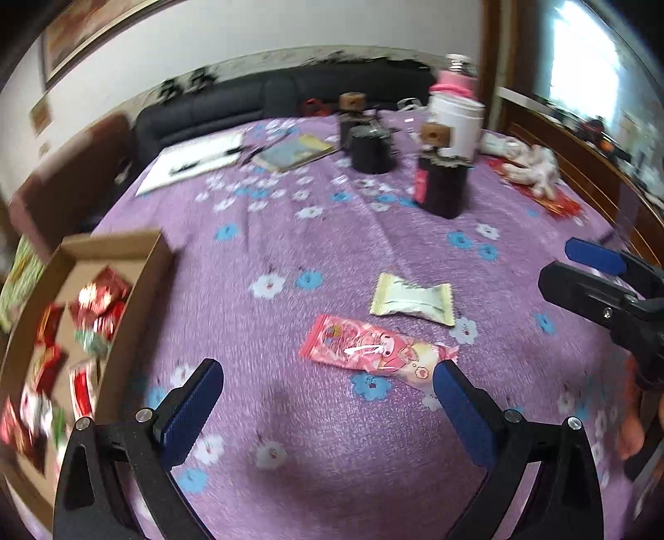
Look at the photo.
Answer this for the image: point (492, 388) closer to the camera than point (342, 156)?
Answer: yes
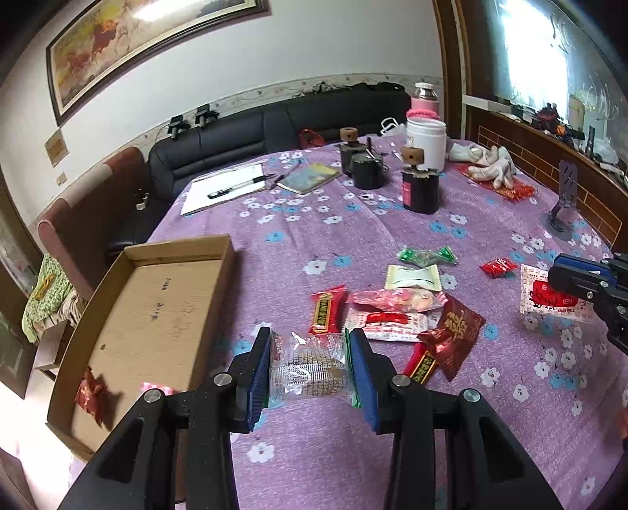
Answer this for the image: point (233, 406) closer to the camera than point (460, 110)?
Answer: yes
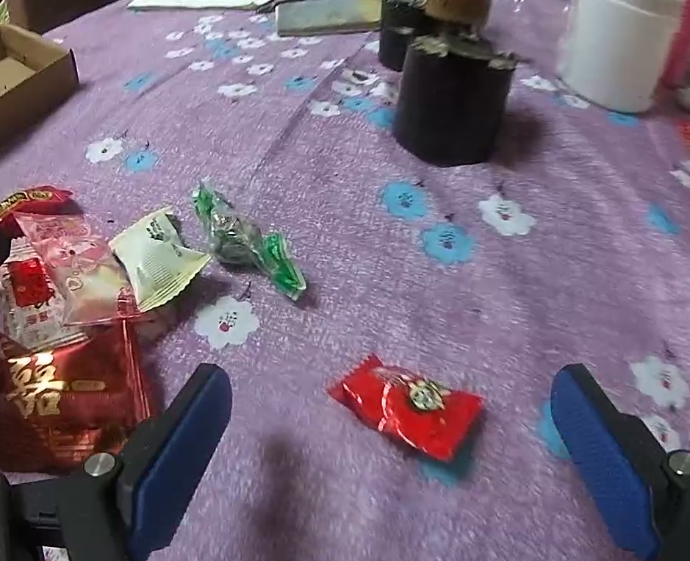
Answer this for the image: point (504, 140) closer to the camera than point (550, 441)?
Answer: no
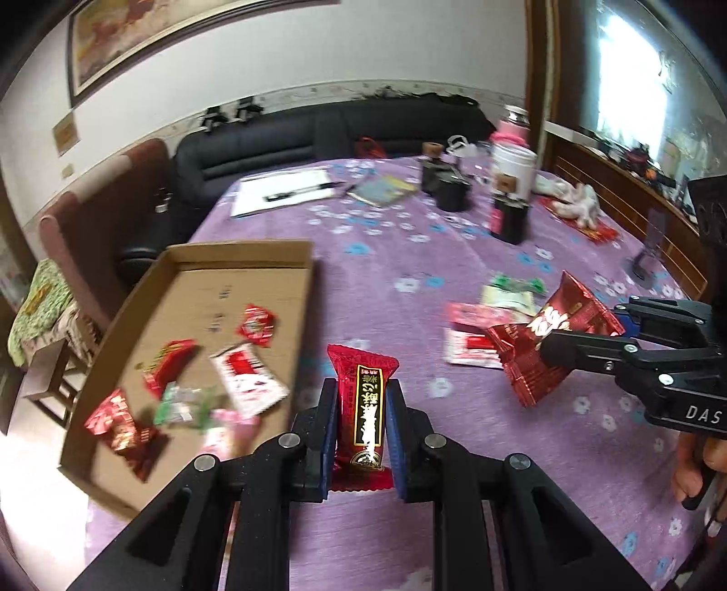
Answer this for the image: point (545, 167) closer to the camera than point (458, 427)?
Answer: no
